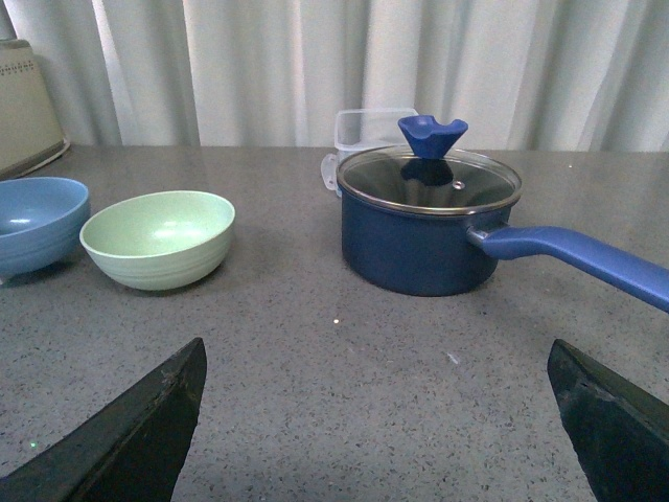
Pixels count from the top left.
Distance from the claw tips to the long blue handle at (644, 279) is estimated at 21.3 cm.
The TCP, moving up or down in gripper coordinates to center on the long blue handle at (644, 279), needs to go 5.8 cm down.
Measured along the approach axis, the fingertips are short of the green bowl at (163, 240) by 31.4 cm.
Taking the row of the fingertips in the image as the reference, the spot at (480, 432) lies below it.
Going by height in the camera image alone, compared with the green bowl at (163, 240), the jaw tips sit lower.
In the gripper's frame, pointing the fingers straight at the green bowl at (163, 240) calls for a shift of 19.1 cm left and 13.6 cm down.
